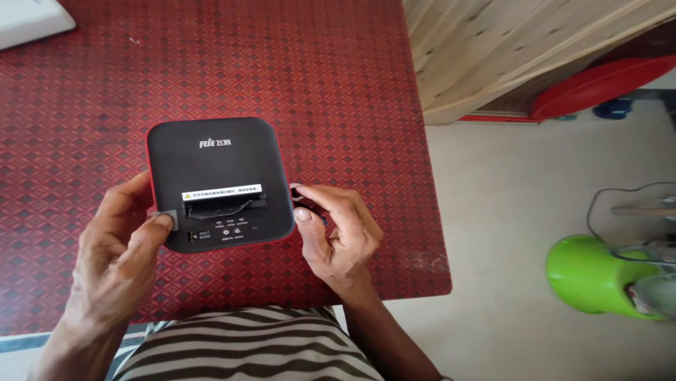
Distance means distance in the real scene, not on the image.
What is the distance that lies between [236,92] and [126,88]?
0.156 meters

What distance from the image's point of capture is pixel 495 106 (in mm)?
1820

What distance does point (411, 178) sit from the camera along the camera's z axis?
1.287ft

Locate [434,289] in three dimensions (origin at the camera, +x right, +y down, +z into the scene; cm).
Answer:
(13.4, 20.2, 38.0)

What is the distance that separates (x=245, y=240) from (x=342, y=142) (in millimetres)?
259

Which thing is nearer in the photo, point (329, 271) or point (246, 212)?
point (246, 212)

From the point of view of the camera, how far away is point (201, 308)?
0.204 m

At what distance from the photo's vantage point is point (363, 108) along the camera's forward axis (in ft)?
1.214

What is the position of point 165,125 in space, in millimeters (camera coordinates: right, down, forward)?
(-147, -79, 133)

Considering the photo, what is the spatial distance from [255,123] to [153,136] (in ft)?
0.312

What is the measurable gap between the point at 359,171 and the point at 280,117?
0.547 feet

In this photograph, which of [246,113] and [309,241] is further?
[246,113]

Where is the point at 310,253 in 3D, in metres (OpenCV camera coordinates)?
(-0.025, 0.076, 0.183)

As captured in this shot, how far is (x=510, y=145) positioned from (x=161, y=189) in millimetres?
2159

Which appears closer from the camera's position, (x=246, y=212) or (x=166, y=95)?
(x=246, y=212)

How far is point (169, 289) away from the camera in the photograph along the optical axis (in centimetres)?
18.7

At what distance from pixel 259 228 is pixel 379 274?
0.244m

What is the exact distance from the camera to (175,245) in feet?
0.420

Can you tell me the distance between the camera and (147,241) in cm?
9.8

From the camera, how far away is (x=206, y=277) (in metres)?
0.212

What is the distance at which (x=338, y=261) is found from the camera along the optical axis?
189mm
